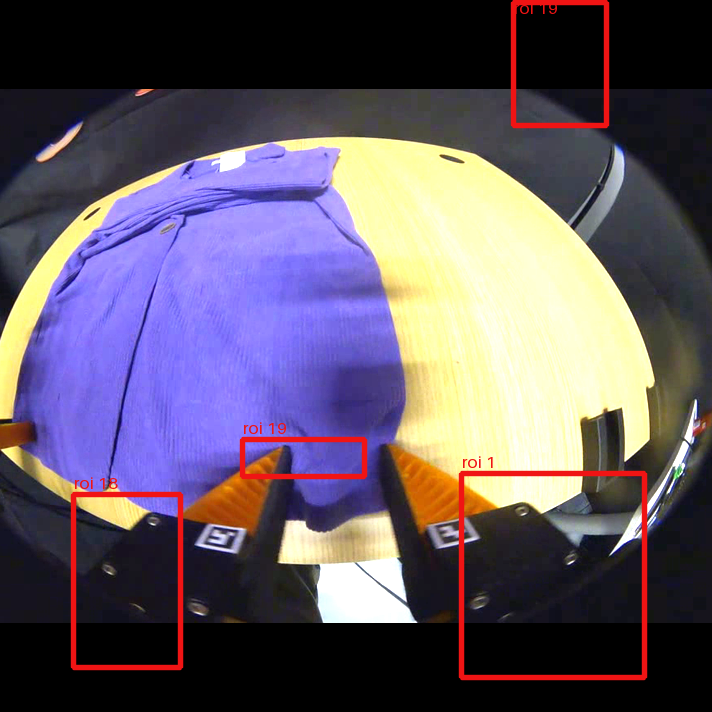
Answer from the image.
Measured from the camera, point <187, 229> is 191 mm away.
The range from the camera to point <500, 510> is 71 mm.
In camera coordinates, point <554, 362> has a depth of 172 mm.
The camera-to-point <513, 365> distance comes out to 168 mm.
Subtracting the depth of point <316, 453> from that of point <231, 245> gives 55 mm.
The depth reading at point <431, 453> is 139 mm.
